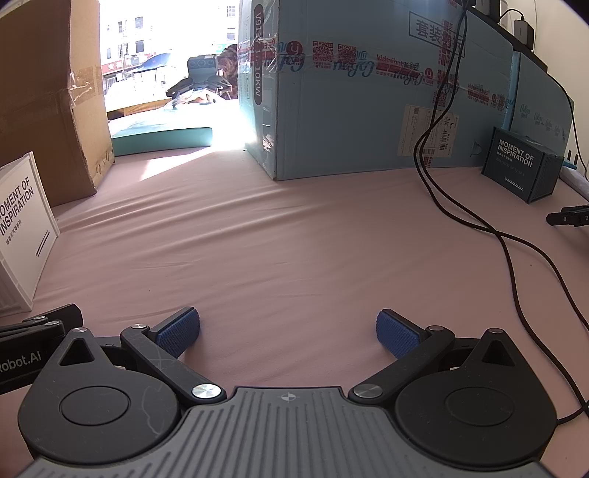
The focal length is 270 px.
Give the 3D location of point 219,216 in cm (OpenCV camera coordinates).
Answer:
(-6.0, -2.7, 24.1)

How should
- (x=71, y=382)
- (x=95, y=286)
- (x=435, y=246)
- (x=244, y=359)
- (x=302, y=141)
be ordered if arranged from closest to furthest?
(x=71, y=382)
(x=244, y=359)
(x=95, y=286)
(x=435, y=246)
(x=302, y=141)

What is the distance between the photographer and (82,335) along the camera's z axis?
0.072 metres

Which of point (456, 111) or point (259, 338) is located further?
point (456, 111)

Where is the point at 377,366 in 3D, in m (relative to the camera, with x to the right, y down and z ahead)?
(0.048, 0.063, 0.129)

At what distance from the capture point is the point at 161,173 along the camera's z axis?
0.323m

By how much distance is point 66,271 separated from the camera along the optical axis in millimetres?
174

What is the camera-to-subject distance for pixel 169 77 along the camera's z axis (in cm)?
277.3

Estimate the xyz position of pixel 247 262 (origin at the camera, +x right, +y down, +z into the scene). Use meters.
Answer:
(-0.027, 0.011, 0.194)

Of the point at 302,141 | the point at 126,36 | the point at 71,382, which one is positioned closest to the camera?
the point at 71,382

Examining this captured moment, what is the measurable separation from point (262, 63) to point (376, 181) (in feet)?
0.626

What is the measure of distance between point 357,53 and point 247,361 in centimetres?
30.4

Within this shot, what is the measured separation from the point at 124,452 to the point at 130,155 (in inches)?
18.38

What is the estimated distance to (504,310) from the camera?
154 millimetres

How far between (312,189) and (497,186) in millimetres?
341

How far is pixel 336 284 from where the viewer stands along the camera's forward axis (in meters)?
0.178

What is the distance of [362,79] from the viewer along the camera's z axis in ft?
0.844

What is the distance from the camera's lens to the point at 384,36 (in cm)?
23.2

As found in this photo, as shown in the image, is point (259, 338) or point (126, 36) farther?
point (126, 36)

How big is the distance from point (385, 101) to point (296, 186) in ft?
0.512

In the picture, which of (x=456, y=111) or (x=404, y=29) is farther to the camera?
(x=456, y=111)

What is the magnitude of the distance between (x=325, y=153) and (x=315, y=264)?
6.34 inches

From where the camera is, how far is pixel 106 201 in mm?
266
